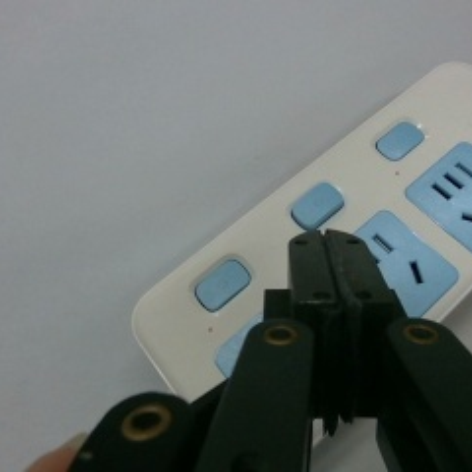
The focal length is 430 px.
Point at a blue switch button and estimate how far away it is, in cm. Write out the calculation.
Pixel: (227, 280)
Edge pixels: (200, 303), (242, 267)
Apparent size = √((242 − 200)² + (303 − 267)²) = 55 px
Real size ≈ 1.8 cm
Depth = focal length × real size ÷ apparent size = 430 × 1.8 ÷ 55 = 14.1 cm
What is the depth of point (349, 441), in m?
0.146
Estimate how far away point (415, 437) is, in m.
0.063
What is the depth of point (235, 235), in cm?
14.8
